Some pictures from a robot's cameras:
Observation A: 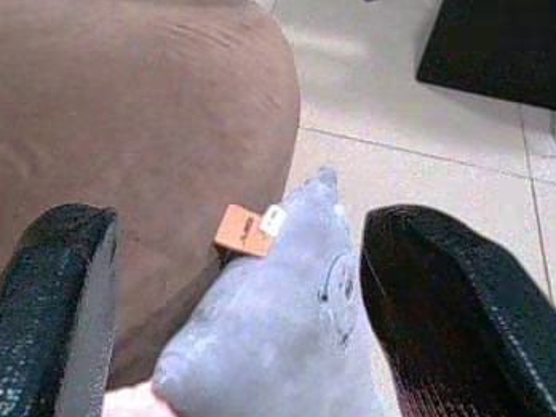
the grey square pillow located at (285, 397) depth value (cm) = 54.0
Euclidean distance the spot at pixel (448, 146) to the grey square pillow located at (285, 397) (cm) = 80.0
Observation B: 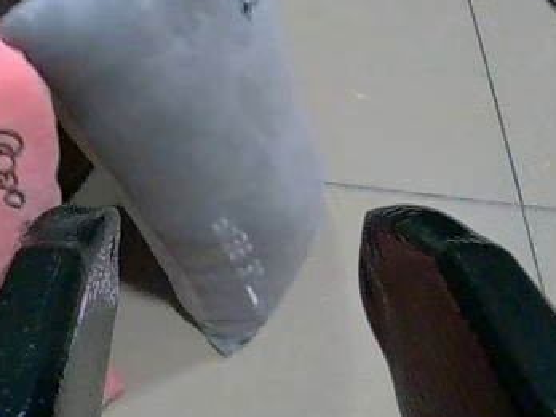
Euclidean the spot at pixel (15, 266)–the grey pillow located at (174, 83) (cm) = 37.9
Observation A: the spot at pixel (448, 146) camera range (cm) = 123.2
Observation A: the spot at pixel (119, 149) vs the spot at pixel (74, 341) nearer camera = spot at pixel (74, 341)
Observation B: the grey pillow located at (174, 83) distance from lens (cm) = 43.5
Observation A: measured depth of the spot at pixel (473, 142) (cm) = 124.9
